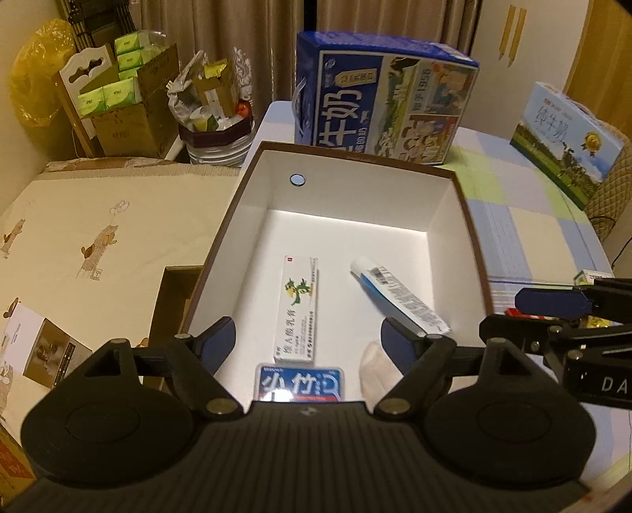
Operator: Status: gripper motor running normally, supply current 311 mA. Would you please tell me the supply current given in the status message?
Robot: The supply current is 311 mA.
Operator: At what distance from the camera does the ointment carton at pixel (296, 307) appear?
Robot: 30.7 cm
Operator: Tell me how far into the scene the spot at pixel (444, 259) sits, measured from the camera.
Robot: 33.8 cm
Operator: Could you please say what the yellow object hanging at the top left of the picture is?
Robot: It looks like a yellow plastic bag.
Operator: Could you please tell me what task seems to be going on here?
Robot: Sorting small items in a box
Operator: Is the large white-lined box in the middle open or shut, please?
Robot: The large white-lined box is open at the top.
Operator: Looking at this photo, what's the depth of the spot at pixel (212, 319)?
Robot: 25.7 cm
